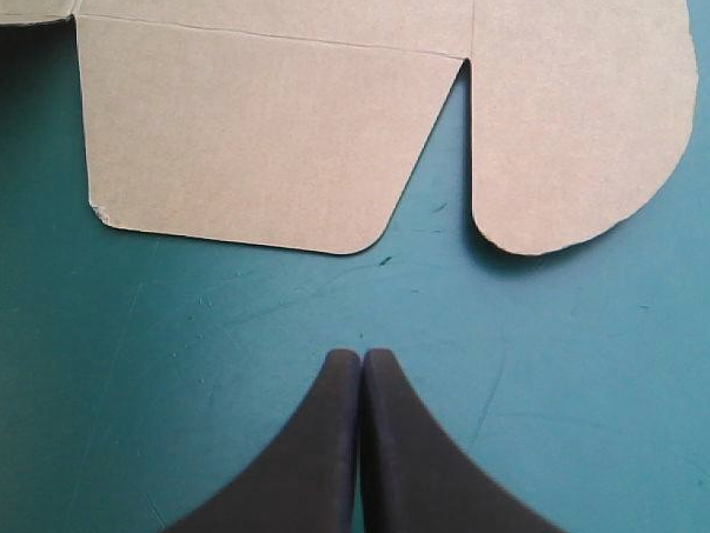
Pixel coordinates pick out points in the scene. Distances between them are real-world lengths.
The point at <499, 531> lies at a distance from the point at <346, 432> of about 0.030 m.
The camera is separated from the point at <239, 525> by 0.063 m.
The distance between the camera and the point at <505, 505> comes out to 0.070 m.
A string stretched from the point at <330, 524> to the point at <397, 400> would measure 0.034 m.
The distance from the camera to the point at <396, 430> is 0.088 m.
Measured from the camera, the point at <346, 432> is 0.089 m away.
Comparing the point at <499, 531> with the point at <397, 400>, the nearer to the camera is the point at <499, 531>.
